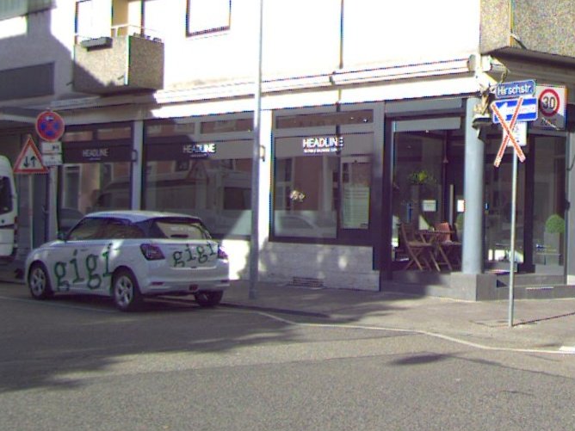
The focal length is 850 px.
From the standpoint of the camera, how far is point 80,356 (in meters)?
9.04

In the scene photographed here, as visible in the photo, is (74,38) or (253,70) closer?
(253,70)

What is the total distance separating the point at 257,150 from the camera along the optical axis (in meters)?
17.5

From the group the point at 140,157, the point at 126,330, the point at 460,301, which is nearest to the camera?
the point at 126,330

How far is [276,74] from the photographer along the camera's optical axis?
1746 cm

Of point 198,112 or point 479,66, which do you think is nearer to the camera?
point 479,66

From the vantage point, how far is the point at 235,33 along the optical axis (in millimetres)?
18219

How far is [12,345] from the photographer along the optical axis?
9675 millimetres

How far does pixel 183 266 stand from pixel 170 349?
4179 mm

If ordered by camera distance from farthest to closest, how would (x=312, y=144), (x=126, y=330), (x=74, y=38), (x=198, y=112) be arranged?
1. (x=74, y=38)
2. (x=198, y=112)
3. (x=312, y=144)
4. (x=126, y=330)

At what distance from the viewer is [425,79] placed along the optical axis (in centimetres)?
1485

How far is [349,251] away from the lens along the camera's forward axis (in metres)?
15.9

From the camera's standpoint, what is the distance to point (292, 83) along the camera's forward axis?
54.9ft

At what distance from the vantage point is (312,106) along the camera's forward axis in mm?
16729

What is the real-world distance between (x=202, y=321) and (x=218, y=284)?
6.68 ft

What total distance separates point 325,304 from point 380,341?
3.82 metres

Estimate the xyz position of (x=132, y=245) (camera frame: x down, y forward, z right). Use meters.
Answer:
(0.42, 13.09, -2.26)

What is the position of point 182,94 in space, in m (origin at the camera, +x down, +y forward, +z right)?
(-2.57, 19.14, -2.25)

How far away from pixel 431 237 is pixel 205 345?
308 inches

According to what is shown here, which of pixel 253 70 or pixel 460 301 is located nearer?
pixel 460 301

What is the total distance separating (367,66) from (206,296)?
16.4ft

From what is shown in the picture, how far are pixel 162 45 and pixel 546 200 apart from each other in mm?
9628

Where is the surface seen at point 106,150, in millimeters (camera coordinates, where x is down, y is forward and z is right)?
(-1536, 21606, -4351)
